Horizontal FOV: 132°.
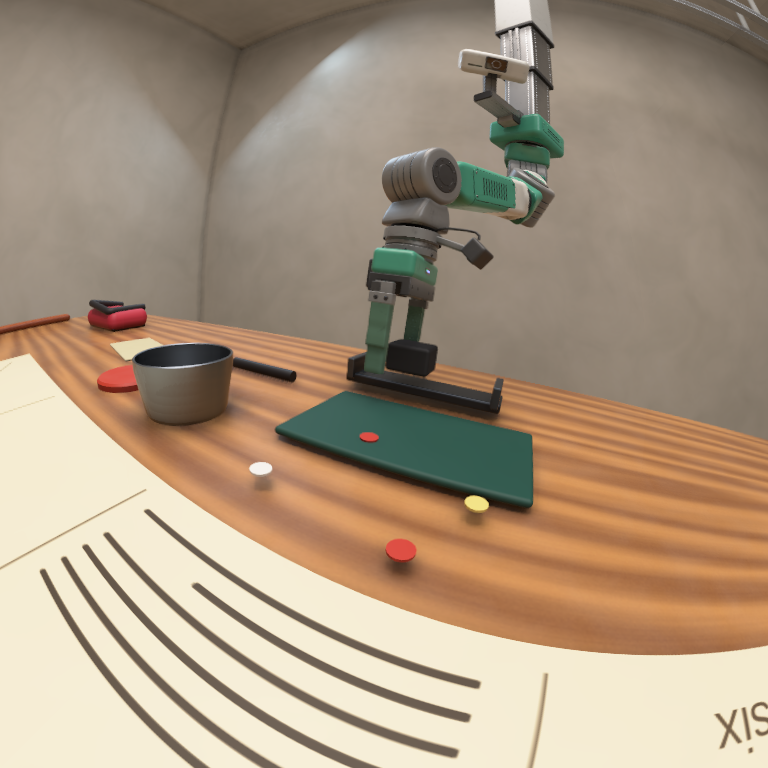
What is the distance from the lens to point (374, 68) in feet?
4.986

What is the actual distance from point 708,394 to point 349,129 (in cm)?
270.9

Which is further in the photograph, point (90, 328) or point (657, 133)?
point (657, 133)

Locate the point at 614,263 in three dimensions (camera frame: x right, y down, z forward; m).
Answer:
(1.190, -0.622, 1.363)

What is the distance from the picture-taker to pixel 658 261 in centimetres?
125.0

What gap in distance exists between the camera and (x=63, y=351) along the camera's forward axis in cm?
46.6

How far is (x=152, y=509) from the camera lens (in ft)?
0.527

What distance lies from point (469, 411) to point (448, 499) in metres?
0.191

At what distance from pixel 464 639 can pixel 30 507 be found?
26.8 centimetres

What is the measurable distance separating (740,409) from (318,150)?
3.143 m

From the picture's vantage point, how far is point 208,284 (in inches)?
97.34

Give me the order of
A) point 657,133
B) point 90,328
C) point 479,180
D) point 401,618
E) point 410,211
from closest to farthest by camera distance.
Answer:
point 401,618
point 410,211
point 479,180
point 90,328
point 657,133

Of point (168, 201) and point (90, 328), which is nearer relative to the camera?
point (90, 328)

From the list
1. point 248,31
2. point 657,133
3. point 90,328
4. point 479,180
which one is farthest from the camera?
point 248,31

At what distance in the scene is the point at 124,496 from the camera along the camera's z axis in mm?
163

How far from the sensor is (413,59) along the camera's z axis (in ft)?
4.643

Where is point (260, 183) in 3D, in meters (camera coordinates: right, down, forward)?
(-0.915, -1.486, 2.054)

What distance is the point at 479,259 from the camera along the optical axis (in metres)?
0.320

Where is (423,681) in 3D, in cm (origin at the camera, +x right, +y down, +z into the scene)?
(1.5, 11.5, 9.2)

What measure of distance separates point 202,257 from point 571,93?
2962mm

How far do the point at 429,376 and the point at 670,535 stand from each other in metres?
0.415

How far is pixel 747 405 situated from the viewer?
1135 mm

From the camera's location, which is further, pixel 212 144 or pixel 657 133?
pixel 212 144
